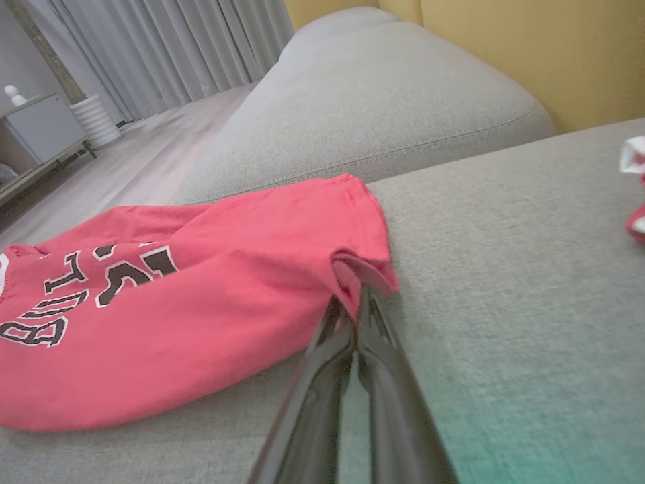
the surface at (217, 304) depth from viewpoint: 0.160 m
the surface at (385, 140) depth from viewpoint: 0.426 m
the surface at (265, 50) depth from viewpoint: 3.208 m
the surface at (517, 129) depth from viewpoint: 0.395 m
